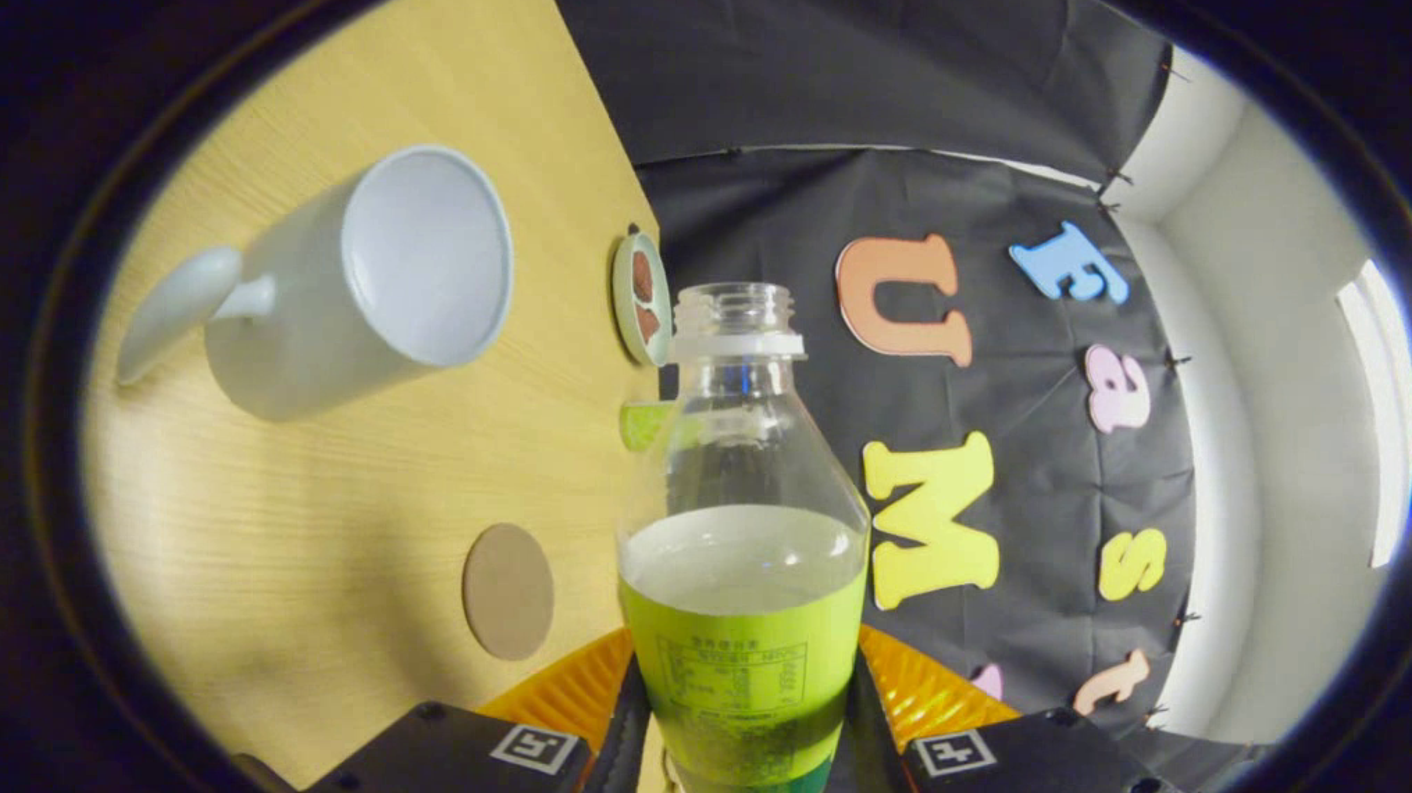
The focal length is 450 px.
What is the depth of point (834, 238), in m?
0.833
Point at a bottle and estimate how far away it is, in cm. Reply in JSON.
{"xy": [745, 521], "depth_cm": 9.5}
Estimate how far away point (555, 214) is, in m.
0.420
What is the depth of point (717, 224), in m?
0.835
